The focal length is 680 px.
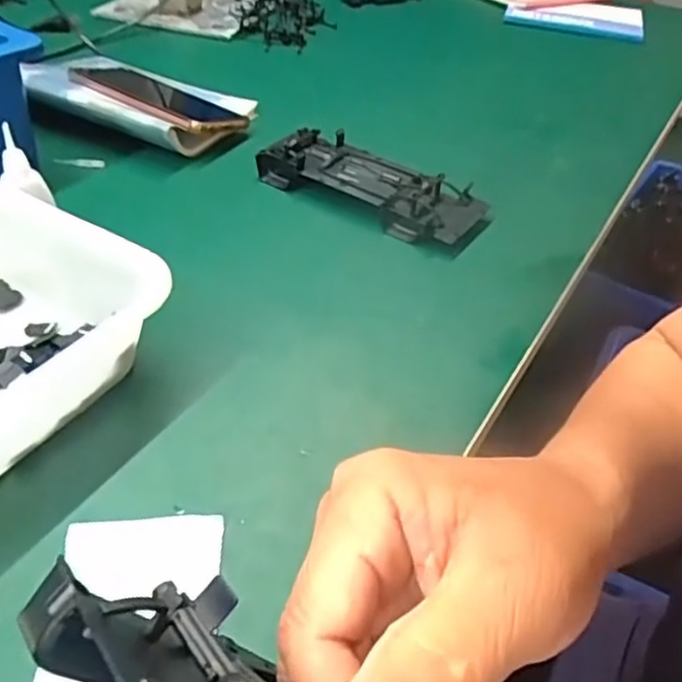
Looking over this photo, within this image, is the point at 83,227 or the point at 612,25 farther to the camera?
the point at 612,25

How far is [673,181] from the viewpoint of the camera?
59.22 inches

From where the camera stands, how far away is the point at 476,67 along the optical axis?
41.41 inches

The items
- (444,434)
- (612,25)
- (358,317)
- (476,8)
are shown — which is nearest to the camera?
(444,434)

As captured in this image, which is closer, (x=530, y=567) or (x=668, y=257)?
(x=530, y=567)

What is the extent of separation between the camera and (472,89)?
1.082 meters

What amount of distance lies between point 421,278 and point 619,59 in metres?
0.727

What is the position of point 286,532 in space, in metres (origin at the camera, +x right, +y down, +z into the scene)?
(-0.026, 0.093, 0.342)

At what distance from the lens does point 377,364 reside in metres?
0.424

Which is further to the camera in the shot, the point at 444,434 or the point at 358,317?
the point at 358,317

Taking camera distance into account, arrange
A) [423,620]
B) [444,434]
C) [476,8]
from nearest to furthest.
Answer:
[423,620], [444,434], [476,8]

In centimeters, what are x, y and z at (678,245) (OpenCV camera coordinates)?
(67.9, -19.4, 132.7)

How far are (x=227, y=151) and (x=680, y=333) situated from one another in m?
0.422

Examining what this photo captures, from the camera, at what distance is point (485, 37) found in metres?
1.037

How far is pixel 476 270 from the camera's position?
507 millimetres

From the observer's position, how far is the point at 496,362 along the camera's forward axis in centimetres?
42.9

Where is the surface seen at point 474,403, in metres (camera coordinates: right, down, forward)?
(0.079, 0.036, 0.400)

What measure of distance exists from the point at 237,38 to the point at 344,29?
17.0 centimetres

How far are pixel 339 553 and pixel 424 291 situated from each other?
335mm

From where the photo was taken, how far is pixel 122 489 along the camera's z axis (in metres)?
0.350

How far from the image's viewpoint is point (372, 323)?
0.455 metres

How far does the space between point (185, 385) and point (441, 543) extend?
0.269 m
